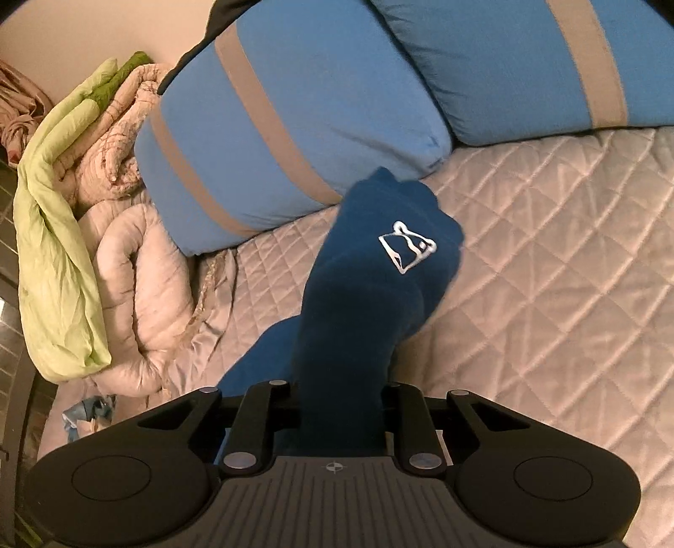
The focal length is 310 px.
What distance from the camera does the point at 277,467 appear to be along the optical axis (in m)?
0.056

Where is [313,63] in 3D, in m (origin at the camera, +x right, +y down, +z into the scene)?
(-0.023, -0.268, 0.292)

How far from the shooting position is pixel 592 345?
0.160 metres

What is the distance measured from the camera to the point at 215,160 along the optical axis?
42.5cm

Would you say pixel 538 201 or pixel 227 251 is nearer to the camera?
pixel 538 201

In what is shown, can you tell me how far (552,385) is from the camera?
17.0 centimetres

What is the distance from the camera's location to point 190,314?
0.607 meters

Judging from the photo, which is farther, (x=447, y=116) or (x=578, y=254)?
(x=447, y=116)

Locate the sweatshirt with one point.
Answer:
[371, 287]

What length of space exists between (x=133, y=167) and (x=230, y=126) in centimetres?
36.1

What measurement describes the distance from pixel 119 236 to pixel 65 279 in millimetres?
142

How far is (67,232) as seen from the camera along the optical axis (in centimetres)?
43.3

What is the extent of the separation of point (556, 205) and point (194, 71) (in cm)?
48.0

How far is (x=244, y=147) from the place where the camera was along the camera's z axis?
0.394 m

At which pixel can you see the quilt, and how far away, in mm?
[548, 274], 205 mm

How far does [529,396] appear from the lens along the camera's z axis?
178 millimetres

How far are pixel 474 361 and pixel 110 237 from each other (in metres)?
0.628

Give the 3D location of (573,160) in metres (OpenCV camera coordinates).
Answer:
(0.230, -0.132, 0.220)

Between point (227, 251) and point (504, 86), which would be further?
point (227, 251)
